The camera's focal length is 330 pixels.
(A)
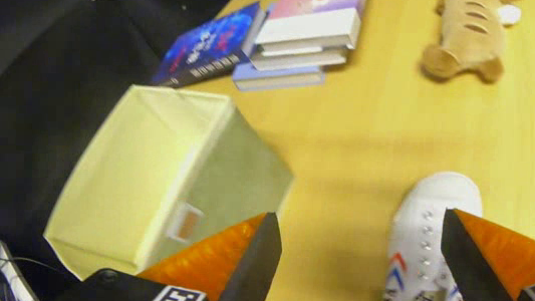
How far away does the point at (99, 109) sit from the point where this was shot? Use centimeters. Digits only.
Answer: 101.7
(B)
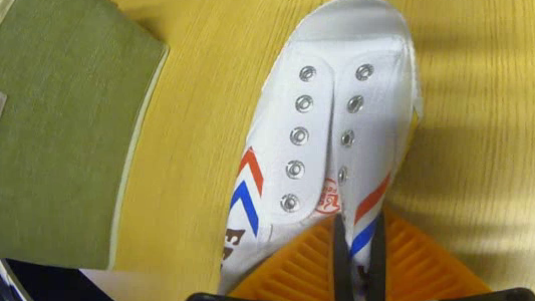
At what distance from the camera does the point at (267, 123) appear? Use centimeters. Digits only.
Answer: 16.0
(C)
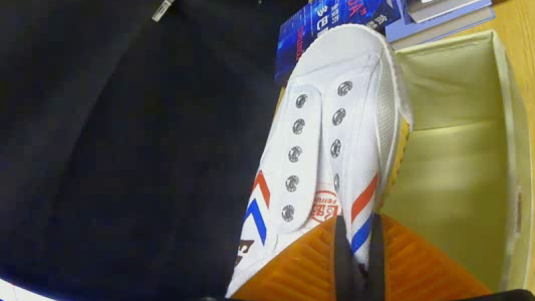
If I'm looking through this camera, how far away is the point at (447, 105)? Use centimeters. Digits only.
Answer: 30.7
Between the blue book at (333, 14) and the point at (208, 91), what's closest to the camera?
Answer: blue book at (333, 14)
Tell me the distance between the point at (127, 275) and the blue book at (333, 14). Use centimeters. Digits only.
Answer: 89.8
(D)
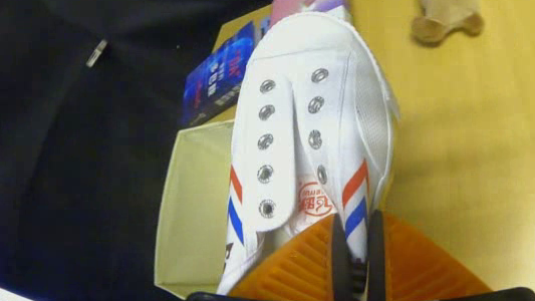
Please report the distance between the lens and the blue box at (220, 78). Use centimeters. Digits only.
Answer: 70.8
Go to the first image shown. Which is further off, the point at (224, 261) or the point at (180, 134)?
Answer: point at (180, 134)
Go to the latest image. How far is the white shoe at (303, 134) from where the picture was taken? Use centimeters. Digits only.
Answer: 14.7
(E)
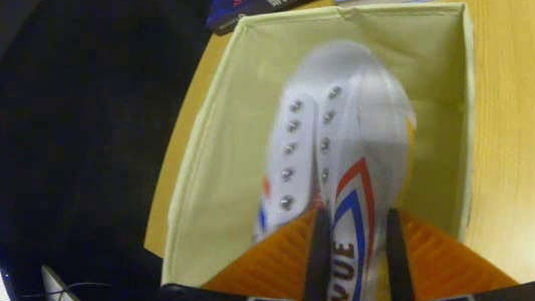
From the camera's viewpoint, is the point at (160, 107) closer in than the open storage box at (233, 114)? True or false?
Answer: False.
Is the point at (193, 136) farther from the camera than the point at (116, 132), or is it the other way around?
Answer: point at (116, 132)
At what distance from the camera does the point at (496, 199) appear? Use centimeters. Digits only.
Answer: 26.9
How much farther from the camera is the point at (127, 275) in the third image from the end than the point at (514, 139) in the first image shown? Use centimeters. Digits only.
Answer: 48.2
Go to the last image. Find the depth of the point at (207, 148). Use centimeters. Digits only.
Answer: 27.3
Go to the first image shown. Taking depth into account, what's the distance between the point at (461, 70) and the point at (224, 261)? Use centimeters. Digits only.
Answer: 41.1
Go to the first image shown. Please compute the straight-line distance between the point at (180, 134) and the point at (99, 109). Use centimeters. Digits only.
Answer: 69.2
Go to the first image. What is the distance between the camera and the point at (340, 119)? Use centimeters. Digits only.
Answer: 46.1
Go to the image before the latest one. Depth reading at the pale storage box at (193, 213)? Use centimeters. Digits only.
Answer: 49.2
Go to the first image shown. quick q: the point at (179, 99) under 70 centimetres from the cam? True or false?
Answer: True.
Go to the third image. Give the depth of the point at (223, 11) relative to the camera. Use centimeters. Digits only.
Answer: 95.4
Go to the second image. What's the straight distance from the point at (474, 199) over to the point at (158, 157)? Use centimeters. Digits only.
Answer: 23.8
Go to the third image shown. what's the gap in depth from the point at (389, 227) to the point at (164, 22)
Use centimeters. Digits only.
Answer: 78.3
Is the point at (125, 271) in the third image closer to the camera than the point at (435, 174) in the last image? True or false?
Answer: False.
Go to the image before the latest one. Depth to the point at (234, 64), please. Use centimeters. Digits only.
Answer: 67.7
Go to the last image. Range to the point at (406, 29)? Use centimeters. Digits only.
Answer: 22.3
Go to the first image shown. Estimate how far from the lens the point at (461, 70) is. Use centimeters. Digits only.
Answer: 37.3
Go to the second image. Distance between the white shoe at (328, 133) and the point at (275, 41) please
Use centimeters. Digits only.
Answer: 13.1
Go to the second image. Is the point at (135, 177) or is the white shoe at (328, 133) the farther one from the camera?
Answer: point at (135, 177)
